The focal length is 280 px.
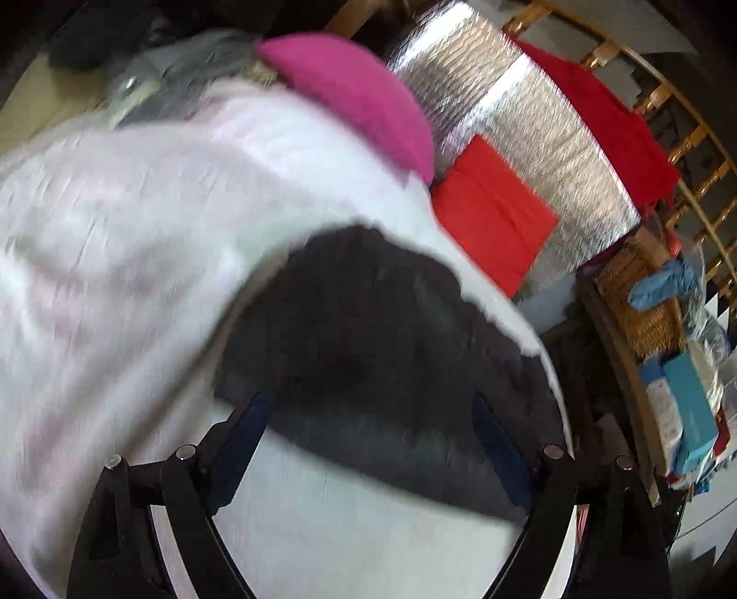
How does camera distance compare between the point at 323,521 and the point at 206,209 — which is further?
the point at 206,209

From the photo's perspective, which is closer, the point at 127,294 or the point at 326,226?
the point at 127,294

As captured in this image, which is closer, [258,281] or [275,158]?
[258,281]

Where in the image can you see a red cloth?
(608, 129)

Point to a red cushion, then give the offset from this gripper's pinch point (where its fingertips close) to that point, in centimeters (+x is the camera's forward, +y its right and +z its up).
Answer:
[493, 221], offset (57.4, 35.4, 30.0)

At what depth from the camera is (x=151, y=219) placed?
0.638 ft

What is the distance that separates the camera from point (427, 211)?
541 millimetres

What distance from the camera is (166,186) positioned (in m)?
0.23

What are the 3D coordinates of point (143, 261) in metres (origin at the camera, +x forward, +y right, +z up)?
(0.173, -0.180, 0.045)

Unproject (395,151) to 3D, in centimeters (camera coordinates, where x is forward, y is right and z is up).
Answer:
(41.2, 4.8, 27.4)

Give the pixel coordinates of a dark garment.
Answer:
(387, 350)

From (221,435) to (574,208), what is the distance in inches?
42.24

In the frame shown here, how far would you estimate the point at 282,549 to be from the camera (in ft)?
0.43

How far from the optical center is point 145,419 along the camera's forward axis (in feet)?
0.40

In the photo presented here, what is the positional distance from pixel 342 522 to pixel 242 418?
0.466ft

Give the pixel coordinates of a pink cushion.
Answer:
(355, 92)

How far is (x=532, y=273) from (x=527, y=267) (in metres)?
0.22

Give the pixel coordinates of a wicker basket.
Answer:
[651,329]

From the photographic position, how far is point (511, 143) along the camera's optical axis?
677mm

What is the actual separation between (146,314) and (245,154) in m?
0.32

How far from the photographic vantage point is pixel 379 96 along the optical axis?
36.1 centimetres

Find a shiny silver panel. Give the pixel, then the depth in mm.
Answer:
[530, 120], 604 mm

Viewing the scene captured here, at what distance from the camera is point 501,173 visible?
27.72 inches
